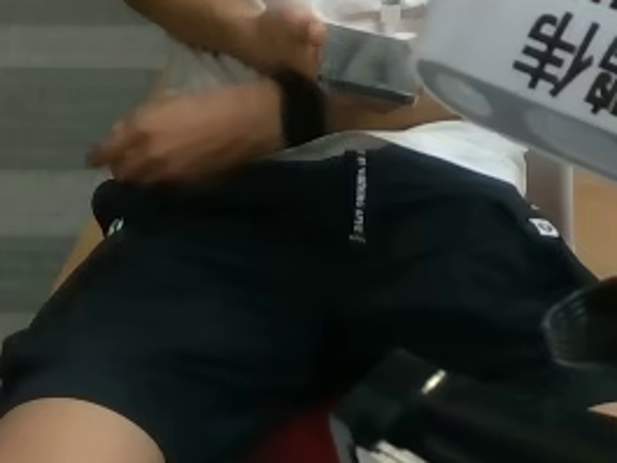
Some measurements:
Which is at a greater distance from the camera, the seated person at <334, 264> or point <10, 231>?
Point <10, 231>.
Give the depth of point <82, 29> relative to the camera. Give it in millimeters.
Approximately 3379 millimeters.
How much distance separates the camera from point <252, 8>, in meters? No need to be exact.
Approximately 1.34 meters.
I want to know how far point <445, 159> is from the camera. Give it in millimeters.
Approximately 1279 millimeters.
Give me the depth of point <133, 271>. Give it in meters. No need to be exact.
Approximately 1.15 meters.
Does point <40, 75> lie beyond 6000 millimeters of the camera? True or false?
False.
